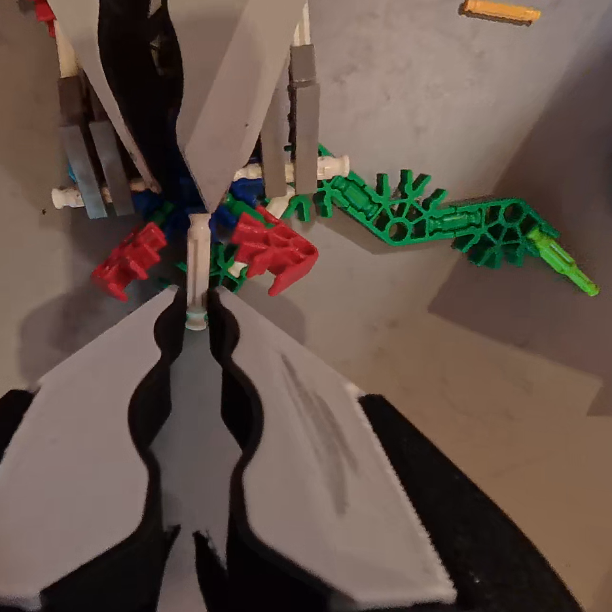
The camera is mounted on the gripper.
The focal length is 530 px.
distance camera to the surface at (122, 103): 12.1 cm
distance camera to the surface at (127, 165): 14.7 cm
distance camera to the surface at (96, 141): 14.2 cm
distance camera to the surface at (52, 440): 7.8 cm
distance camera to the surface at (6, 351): 15.5 cm
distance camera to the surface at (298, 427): 8.9 cm
